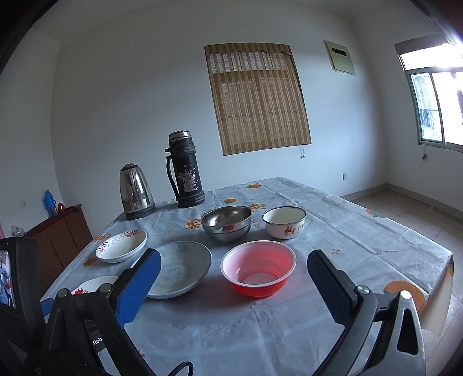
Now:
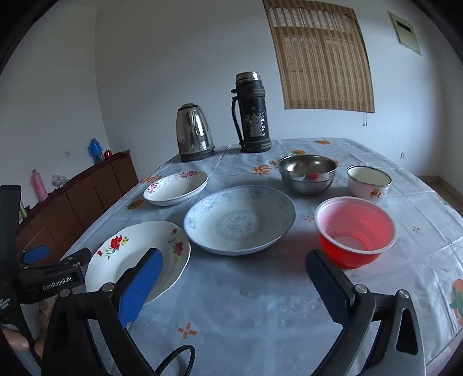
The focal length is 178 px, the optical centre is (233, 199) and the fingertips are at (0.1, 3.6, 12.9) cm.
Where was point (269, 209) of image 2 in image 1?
[194, 260]
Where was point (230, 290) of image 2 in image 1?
[165, 324]
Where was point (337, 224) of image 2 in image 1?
[248, 265]
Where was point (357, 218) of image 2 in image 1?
[264, 257]
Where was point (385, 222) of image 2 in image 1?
[288, 256]
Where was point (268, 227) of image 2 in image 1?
[193, 275]
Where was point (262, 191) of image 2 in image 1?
[188, 245]
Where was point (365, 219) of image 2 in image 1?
[271, 256]
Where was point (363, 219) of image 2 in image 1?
[270, 257]
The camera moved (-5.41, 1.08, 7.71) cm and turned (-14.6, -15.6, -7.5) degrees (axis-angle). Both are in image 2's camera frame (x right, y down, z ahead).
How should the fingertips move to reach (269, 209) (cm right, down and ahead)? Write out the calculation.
In image 1: (194, 260)
Lens distortion: too large to triangulate
Depth by eye ≈ 31.3 cm
Right of the camera ≈ 6.5 cm
Down from the camera ≈ 1.8 cm
From the fingertips = (right, down, depth) − fingertips = (6.5, 1.8, 31.3) − (0.1, 3.6, 12.9) = (6.4, -1.8, 18.4) cm
Between the fingers? no
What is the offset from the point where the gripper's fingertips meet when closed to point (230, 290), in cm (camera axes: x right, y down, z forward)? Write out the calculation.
In image 1: (165, 324)
Lens distortion: too large to triangulate
Depth by eye ≈ 19.0 cm
Right of the camera ≈ -0.3 cm
Down from the camera ≈ 10.8 cm
From the fingertips = (right, down, depth) − fingertips = (-0.3, 10.8, 19.0) − (0.1, 3.6, 12.9) = (-0.4, 7.2, 6.1) cm
Between the fingers? no
